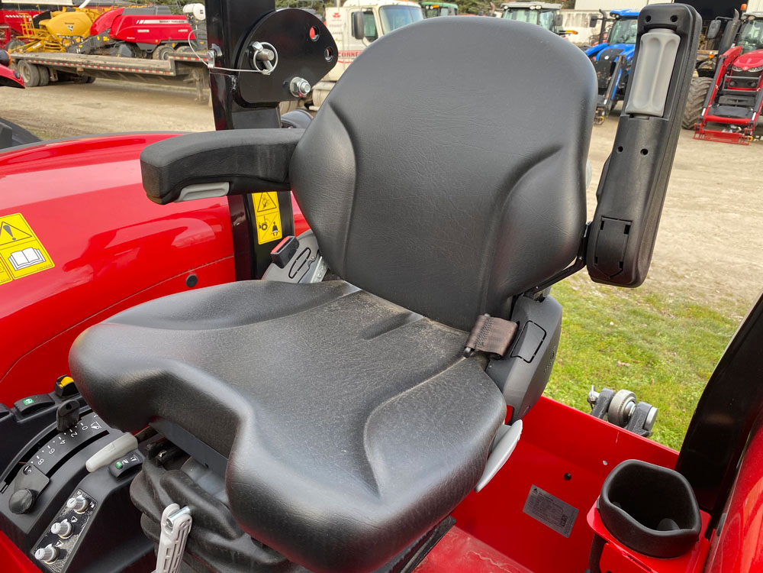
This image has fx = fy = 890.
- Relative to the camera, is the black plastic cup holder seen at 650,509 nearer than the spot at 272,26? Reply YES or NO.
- YES
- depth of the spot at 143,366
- approx. 89.8 cm
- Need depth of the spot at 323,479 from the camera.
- approx. 77.6 cm
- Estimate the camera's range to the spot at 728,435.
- approx. 96.0 cm
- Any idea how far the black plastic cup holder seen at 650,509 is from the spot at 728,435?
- approx. 14.5 cm
